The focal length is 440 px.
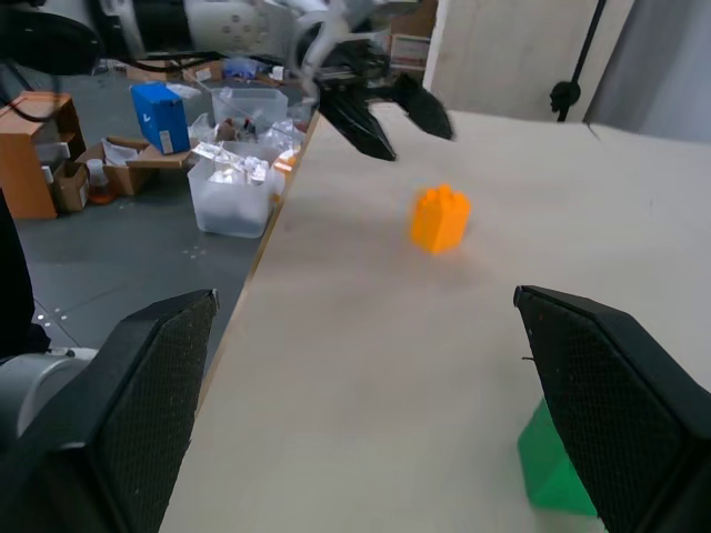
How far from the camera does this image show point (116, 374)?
0.207 ft

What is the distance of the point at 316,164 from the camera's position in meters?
0.48

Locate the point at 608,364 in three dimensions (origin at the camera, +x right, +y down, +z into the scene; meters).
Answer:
(0.041, 0.016, 0.069)

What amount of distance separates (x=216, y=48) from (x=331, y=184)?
158 millimetres

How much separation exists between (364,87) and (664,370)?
0.33 meters

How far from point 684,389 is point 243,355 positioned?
0.22 meters

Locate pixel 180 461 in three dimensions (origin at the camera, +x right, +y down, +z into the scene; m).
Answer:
(-0.031, 0.036, 0.079)

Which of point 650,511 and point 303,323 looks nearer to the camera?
point 650,511

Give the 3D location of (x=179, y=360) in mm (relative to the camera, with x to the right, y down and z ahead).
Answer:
(-31, 17, 79)

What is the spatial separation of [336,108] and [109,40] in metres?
0.17

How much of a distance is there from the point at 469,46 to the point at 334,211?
0.91 m

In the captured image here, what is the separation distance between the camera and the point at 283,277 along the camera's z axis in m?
0.31

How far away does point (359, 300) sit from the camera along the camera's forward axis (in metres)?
0.30

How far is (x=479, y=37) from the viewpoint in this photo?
1076mm

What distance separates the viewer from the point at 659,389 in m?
0.06

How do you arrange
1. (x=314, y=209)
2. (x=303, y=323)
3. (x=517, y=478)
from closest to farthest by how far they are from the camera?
(x=517, y=478)
(x=303, y=323)
(x=314, y=209)

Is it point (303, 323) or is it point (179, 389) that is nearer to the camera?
point (179, 389)

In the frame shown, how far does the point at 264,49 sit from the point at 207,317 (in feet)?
1.02

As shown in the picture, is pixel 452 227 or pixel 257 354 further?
pixel 452 227

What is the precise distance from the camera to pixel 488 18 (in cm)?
104.8

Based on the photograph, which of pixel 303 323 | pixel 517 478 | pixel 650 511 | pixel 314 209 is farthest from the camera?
pixel 314 209

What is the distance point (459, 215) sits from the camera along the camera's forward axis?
340 mm

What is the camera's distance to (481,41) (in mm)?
1083
